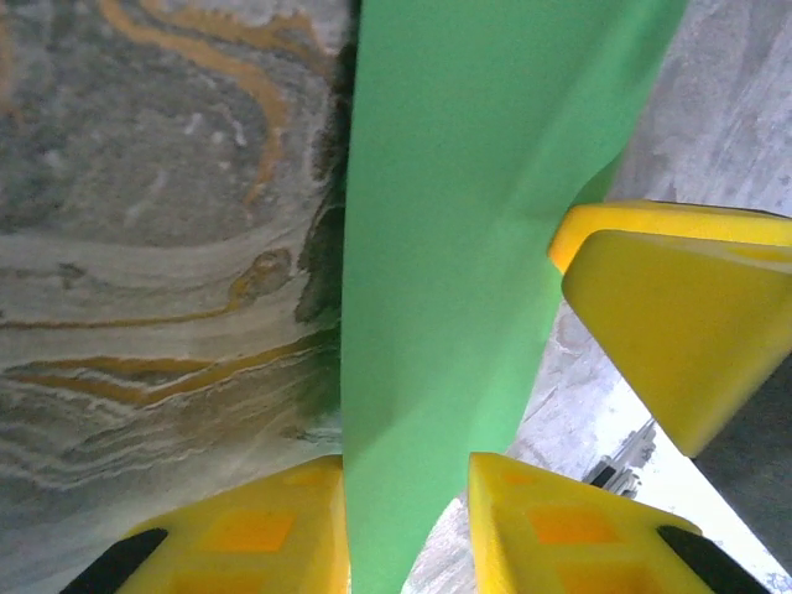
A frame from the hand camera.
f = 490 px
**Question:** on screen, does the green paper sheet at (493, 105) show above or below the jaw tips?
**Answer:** Above

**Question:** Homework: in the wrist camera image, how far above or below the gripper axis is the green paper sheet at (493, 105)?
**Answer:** Up: 66 mm

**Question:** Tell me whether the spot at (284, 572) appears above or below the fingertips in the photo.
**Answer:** Below

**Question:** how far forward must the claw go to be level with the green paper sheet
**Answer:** Approx. 19 mm

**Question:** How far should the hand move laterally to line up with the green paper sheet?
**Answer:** Right: 14 mm

